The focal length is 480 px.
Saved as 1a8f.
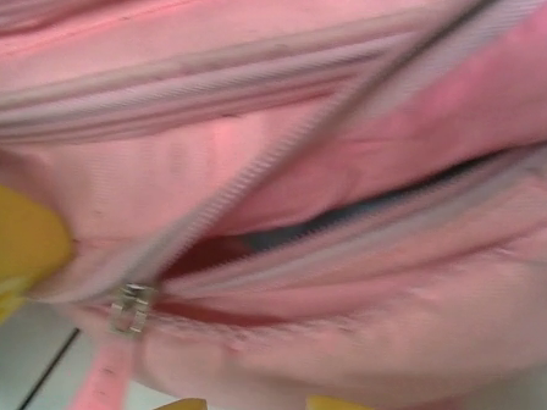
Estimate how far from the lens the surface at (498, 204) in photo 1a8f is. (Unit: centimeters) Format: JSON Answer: {"estimate_cm": 10.4}
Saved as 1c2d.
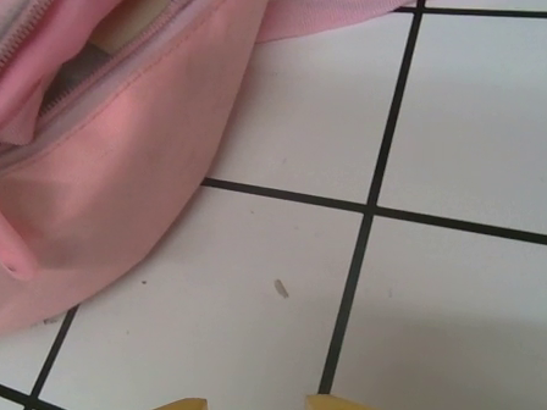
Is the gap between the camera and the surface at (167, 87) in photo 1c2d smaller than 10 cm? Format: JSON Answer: {"estimate": false}
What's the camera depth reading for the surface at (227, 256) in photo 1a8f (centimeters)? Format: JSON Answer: {"estimate_cm": 12.7}
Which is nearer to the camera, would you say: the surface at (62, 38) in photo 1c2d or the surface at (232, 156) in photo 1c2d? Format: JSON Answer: {"estimate": "surface at (62, 38) in photo 1c2d"}
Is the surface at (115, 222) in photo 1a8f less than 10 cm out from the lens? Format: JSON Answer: {"estimate": false}
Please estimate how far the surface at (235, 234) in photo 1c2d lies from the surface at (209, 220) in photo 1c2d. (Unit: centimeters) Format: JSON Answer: {"estimate_cm": 1.3}
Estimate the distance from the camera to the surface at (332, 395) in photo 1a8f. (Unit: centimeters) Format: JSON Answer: {"estimate_cm": 10.9}
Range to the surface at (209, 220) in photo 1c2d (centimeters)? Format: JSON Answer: {"estimate_cm": 18.8}
